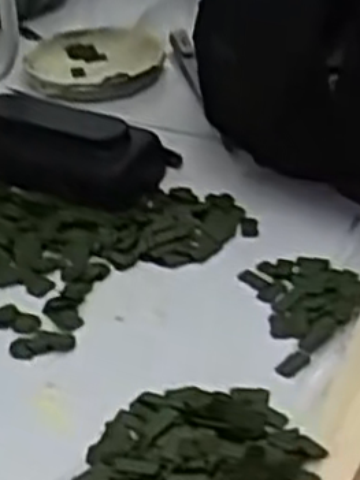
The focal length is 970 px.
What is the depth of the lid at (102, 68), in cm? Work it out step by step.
Endpoints: (22, 64), (166, 56)
Physical span ≈ 8.3 cm
Span in pixels = √((166 - 22)² + (64 - 56)²) = 144 px
Distance from the camera = focal length × physical span / span in pixels = 970 × 8.3 / 144 = 55.9 cm
